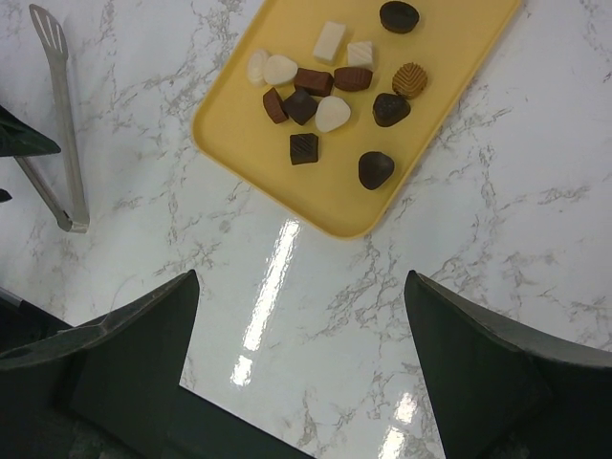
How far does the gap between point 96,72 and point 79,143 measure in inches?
3.50

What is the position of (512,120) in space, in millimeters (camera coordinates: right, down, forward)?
(182, -96, 325)

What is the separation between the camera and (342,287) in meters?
0.348

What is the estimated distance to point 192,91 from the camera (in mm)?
408

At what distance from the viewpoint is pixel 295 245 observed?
36.3 cm

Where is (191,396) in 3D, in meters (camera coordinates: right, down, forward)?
(-0.113, 0.167, 0.373)

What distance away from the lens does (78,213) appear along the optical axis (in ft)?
1.412

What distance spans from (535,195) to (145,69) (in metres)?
0.424

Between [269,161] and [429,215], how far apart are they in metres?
0.163

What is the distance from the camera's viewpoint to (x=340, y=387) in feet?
1.115

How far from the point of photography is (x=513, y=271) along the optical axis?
31.4 cm

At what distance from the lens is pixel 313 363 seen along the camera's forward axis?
1.142 feet

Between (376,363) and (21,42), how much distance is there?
0.580 meters

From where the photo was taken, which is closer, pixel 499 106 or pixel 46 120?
pixel 499 106

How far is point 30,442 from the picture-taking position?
6.2 cm

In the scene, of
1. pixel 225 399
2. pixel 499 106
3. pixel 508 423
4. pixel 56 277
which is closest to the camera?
pixel 508 423

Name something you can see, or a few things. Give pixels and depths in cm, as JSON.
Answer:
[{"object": "marble table", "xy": [273, 288], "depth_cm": 36.5}]

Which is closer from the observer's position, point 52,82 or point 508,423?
point 508,423
